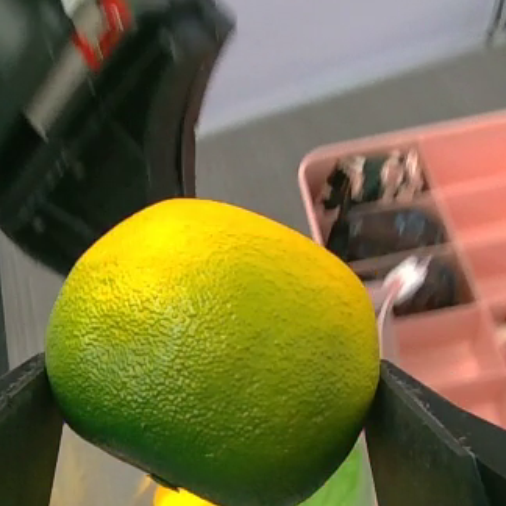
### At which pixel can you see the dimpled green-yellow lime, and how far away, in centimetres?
x=214, y=352, 10.9 centimetres

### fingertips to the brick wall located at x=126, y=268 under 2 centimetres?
No brick wall in this image

